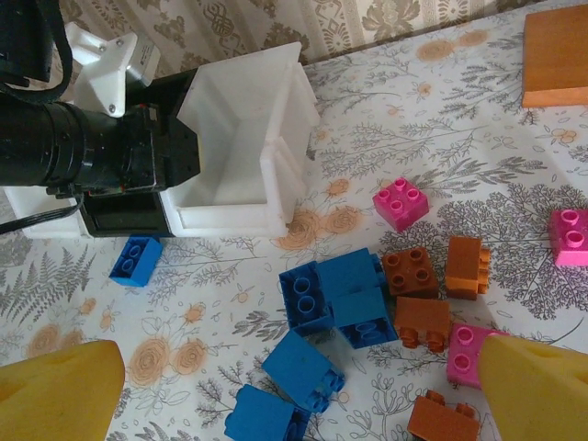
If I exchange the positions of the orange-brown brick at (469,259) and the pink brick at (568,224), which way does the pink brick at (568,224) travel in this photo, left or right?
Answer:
left
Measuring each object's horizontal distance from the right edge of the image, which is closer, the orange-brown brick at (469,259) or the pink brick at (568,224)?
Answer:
the pink brick
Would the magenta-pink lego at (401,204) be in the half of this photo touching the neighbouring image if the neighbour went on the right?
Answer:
yes
